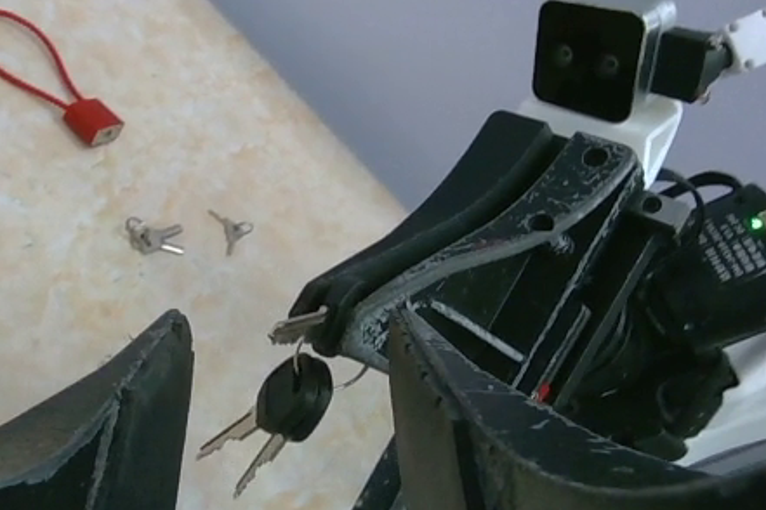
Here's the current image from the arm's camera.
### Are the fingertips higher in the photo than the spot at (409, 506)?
yes

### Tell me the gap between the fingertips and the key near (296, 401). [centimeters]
4.3 centimeters

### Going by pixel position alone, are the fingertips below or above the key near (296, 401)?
above

